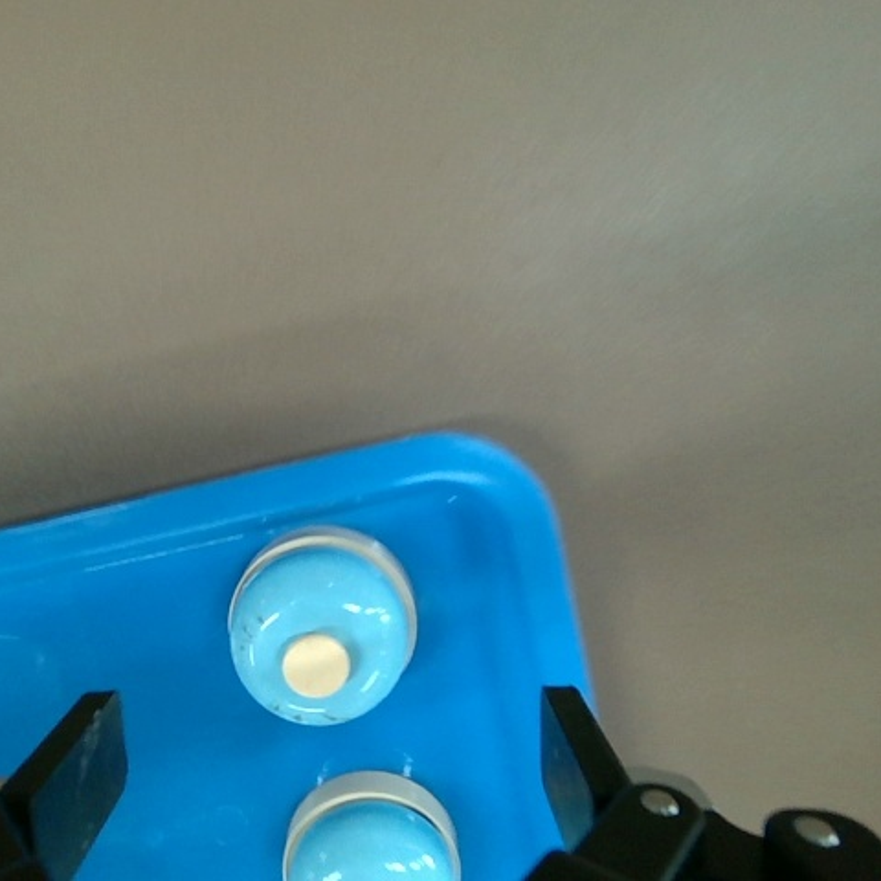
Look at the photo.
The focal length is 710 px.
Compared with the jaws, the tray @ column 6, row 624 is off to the left.
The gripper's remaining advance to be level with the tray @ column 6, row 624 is 90 mm.
